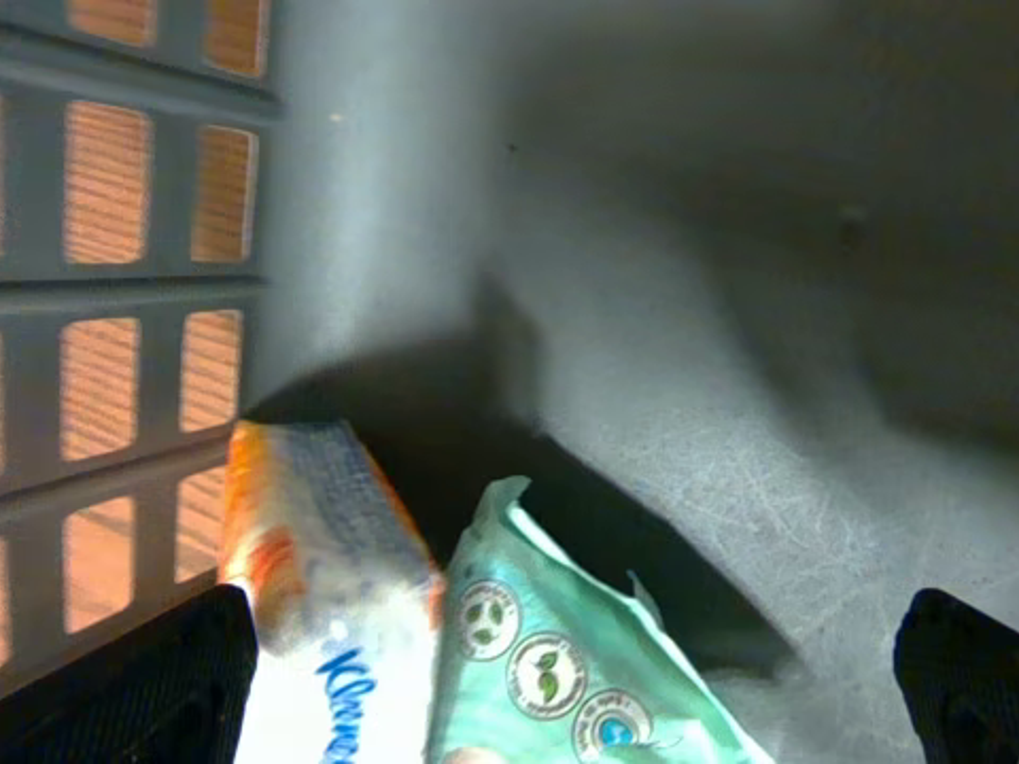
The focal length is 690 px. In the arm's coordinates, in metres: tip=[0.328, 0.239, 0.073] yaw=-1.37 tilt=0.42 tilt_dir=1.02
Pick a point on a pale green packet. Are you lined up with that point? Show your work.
Pale green packet: at (572, 686)
Where the gripper would land: (642, 506)
Gap right in the picture ≈ -0.006 m
Gap up in the picture ≈ -0.023 m
Picture right, in the arm's axes = (cos(yaw), sin(yaw)) = (cos(-1.37), sin(-1.37)) = (0.199, -0.980)
Picture up, in the arm's axes = (-sin(yaw), cos(yaw)) = (0.980, 0.199)
Move = gap right * picture right + gap up * picture up = -0.006 * (0.199, -0.980) + (-0.023) * (0.980, 0.199) = (-0.024, 0.001) m
New position = tip + move = (0.328, 0.239) + (-0.024, 0.001) = (0.304, 0.240) m
Length of the move = sqrt((-0.024)^2 + 0.001^2) = 0.024 m
Lined up (within 0.02 m)? 0.024 >= 0.02, so no
